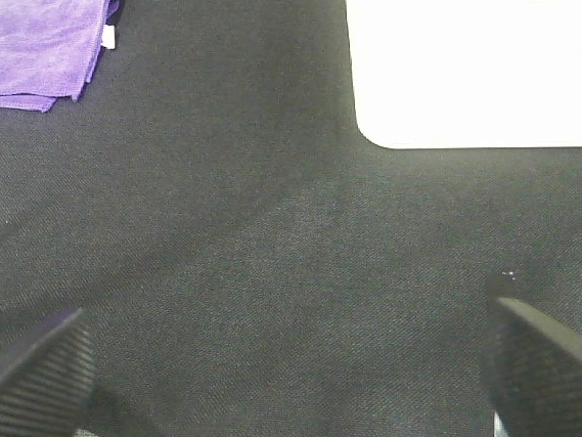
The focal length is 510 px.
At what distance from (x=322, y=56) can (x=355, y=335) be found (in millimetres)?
282

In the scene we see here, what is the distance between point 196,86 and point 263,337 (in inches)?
9.96

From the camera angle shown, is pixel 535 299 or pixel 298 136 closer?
pixel 535 299

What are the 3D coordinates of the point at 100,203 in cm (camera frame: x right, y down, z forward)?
(-15.2, -1.2, 40.8)

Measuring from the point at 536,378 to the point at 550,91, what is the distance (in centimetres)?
40.7

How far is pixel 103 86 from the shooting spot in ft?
1.573

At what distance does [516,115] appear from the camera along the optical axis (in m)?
0.435

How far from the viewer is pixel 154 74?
48.8cm

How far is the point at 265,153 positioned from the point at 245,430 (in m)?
0.220

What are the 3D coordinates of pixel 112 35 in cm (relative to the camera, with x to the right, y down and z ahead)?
(-18.1, -18.5, 51.5)

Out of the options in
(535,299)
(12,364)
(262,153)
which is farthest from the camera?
(262,153)

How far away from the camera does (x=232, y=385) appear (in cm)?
33.1

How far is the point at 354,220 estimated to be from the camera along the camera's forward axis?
398mm

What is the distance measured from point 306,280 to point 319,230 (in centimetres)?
4.4

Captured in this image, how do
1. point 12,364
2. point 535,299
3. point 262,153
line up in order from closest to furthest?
point 12,364, point 535,299, point 262,153

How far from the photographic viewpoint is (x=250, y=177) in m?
0.421

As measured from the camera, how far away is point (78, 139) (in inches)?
17.51

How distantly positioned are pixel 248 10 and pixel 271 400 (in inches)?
15.66

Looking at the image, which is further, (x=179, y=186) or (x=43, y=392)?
(x=179, y=186)

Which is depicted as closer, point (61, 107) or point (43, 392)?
point (43, 392)

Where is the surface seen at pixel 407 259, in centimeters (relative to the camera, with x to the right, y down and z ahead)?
(8.6, 3.0, 37.9)

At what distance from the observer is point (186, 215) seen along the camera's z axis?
1.318 ft

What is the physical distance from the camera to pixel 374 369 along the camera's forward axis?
336mm
